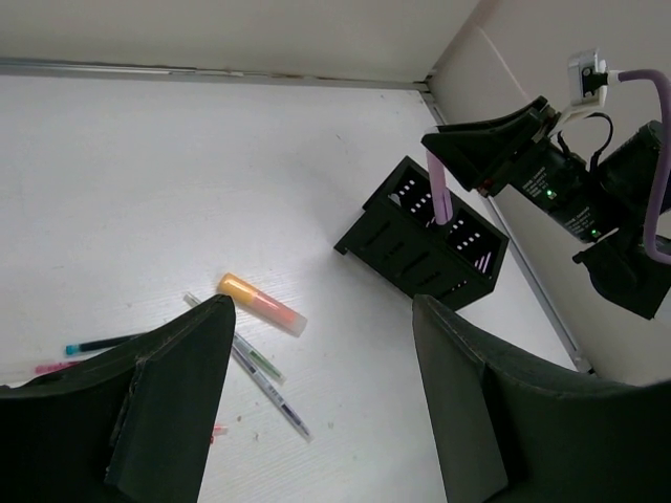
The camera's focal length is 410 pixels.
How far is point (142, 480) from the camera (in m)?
0.080
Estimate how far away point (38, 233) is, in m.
0.438
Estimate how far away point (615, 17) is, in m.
0.625
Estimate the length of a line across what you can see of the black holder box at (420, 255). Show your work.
True span: about 14.8 cm
Endpoints: (397, 286), (464, 201)
Span in the image = sqrt((464 - 397)^2 + (286 - 201)^2) = 108 px
